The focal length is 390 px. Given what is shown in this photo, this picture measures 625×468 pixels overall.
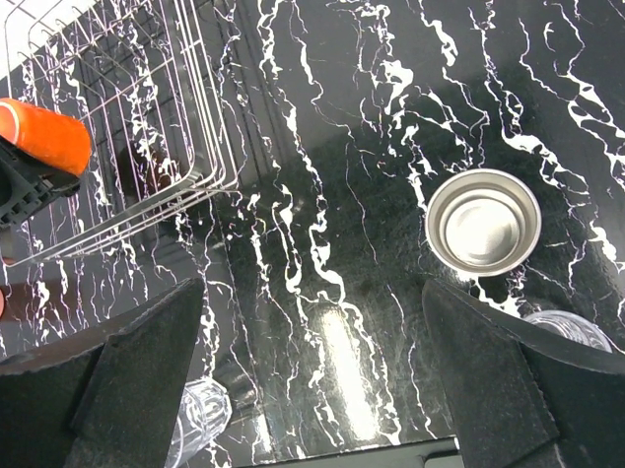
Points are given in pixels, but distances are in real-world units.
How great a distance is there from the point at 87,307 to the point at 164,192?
0.987 feet

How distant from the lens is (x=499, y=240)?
0.342 meters

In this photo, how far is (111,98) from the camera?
22.63 inches

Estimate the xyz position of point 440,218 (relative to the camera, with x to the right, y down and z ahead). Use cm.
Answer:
(10.9, -1.3, 32.7)

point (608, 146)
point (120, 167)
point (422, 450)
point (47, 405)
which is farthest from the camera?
point (120, 167)

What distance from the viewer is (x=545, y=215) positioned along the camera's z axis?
33.1cm

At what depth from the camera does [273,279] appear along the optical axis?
436mm

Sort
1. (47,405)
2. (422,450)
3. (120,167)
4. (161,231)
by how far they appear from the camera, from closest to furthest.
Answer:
(47,405) < (422,450) < (161,231) < (120,167)

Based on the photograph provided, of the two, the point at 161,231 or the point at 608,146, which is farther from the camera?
the point at 161,231

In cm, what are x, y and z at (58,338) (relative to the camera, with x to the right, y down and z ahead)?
(-38.3, 15.8, 57.8)

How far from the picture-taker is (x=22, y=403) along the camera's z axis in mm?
59

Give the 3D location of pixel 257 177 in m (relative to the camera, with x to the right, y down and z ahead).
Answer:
(-0.064, -0.066, 0.456)

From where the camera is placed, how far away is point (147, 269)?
0.516 meters

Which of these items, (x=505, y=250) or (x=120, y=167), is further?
(x=120, y=167)

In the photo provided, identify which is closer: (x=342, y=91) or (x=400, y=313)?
(x=400, y=313)

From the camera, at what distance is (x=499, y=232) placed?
342 mm

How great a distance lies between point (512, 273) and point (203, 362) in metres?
0.355

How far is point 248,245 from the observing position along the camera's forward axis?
45.3cm

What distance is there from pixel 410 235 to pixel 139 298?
0.367 metres

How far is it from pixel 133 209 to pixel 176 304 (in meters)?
0.311

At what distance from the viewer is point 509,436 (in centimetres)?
8.4

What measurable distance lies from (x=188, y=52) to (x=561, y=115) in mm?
441

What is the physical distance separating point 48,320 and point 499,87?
682mm
